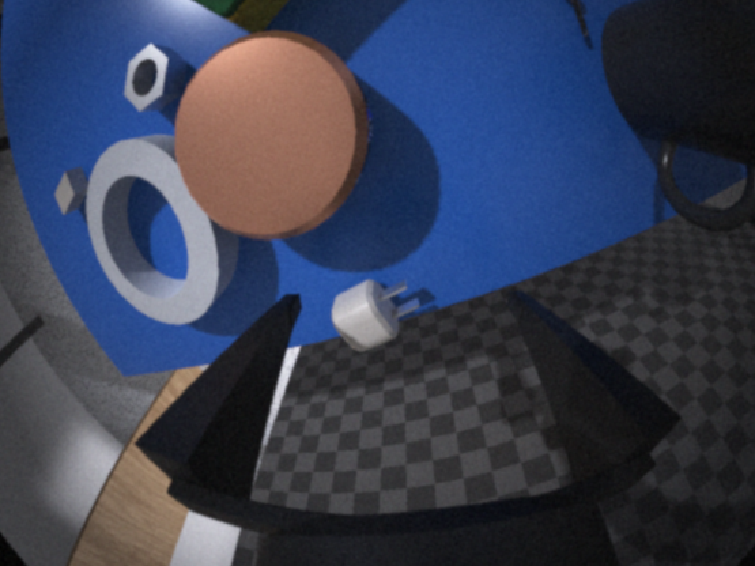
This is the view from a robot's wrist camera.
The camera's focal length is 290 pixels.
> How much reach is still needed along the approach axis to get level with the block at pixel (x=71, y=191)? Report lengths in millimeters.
10 mm.
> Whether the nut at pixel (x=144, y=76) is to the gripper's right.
No.
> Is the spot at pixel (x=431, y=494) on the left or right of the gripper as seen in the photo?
Right.
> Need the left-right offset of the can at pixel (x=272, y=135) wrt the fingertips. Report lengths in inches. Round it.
Left by 2 in.
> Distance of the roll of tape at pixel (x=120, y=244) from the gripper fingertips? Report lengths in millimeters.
188 mm.
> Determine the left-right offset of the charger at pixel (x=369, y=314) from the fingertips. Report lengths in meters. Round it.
Left by 0.02 m.
